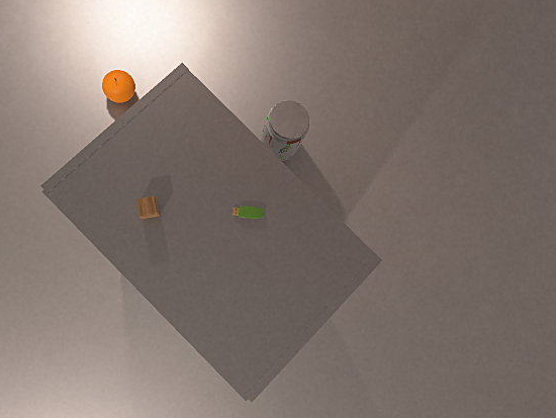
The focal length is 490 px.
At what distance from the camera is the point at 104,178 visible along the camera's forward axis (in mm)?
546

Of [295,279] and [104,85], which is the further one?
[104,85]

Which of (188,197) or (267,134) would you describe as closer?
(188,197)

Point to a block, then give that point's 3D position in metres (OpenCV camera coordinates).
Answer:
[148,206], at (-0.140, -0.002, 0.528)

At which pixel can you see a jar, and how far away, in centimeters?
[285, 129], 89.5 centimeters

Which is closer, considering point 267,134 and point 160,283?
point 160,283

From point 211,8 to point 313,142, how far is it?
0.373 metres

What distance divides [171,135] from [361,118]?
60.9cm

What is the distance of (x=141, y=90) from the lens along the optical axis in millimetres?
1027

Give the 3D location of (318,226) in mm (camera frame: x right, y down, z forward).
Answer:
(47, 20, 569)

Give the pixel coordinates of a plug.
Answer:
(249, 212)

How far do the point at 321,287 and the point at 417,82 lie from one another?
2.349ft

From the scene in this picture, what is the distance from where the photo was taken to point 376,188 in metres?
1.058

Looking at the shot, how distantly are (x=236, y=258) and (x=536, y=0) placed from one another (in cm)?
106.8

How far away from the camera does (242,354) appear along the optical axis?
53.5cm

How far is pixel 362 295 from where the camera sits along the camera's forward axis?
1017mm

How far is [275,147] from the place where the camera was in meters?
0.948

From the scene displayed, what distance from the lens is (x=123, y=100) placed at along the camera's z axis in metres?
0.988

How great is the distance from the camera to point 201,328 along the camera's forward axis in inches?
21.01

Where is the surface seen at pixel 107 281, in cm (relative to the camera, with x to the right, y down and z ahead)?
(-33.4, 14.3, 95.6)
